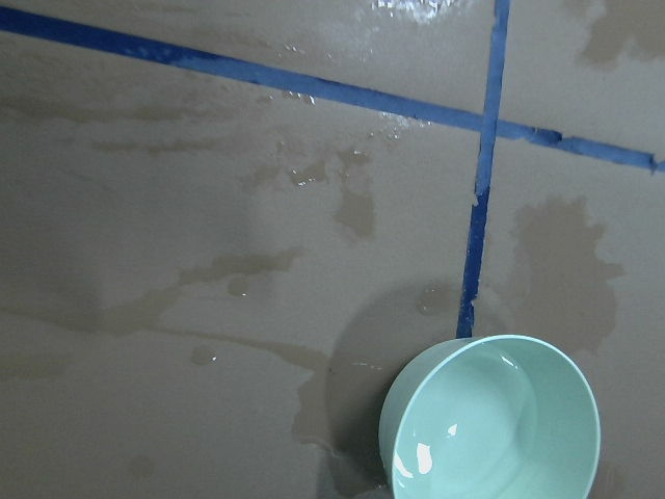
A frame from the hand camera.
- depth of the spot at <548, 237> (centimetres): 29.1
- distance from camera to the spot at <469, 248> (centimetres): 27.6
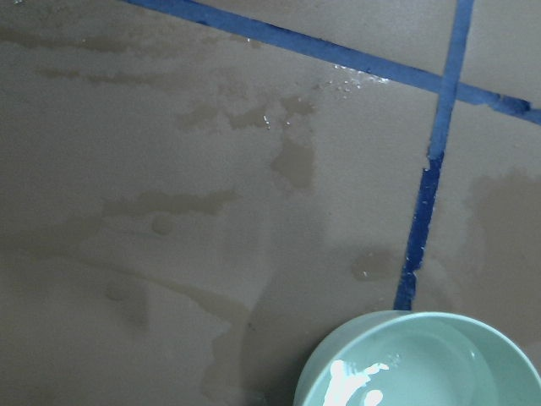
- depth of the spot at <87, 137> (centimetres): 18.3
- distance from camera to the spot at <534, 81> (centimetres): 21.7
